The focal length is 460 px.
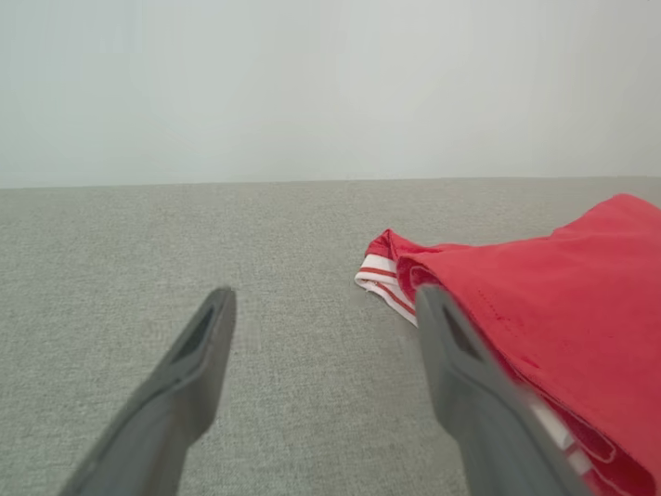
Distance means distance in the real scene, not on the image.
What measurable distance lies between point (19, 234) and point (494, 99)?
0.583 m

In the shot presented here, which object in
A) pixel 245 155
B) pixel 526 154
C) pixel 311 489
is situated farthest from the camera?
pixel 526 154

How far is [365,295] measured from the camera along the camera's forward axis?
274 millimetres

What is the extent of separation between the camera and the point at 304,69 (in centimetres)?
55.7

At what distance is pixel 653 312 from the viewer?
0.245 m

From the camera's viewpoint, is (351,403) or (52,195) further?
(52,195)

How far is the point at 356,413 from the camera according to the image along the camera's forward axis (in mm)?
200

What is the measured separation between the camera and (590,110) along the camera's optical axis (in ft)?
2.217

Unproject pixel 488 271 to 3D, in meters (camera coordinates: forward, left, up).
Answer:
(0.261, -0.092, -0.014)

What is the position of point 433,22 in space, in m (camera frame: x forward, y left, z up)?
(0.568, -0.125, 0.274)

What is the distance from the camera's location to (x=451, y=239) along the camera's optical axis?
1.140 feet

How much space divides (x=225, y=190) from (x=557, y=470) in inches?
14.78

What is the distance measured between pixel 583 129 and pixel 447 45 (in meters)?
0.267

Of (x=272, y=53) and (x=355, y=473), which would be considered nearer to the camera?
(x=355, y=473)

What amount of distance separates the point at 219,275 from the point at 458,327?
20.5 cm

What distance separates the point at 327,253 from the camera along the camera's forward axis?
31.4cm

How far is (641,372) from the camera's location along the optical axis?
8.56 inches

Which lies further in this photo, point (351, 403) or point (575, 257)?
point (575, 257)

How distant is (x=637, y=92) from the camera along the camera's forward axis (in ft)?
2.233

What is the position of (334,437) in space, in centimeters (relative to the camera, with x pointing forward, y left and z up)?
(19.0, -0.2, -8.3)

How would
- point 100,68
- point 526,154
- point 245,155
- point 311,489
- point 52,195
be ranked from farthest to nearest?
point 526,154
point 245,155
point 100,68
point 52,195
point 311,489

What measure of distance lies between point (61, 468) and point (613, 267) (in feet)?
0.989

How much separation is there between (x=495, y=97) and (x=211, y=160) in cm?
39.3
